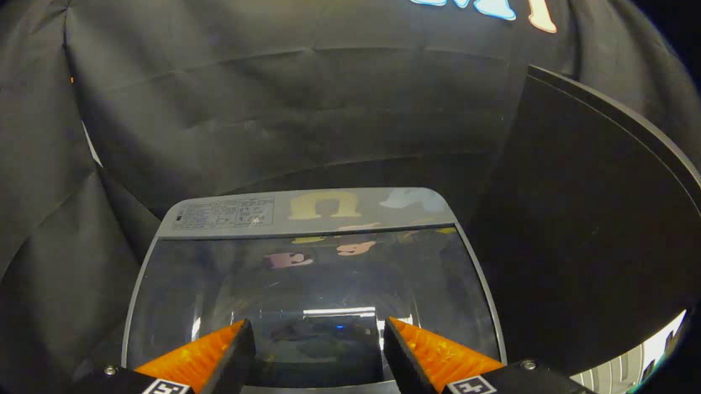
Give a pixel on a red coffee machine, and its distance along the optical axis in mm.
no red coffee machine in this image
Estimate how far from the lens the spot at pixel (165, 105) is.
~501 millimetres
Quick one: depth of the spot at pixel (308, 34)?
~558 millimetres
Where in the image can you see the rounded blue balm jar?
no rounded blue balm jar visible
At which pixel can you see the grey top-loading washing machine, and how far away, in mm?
(316, 294), 252 millimetres
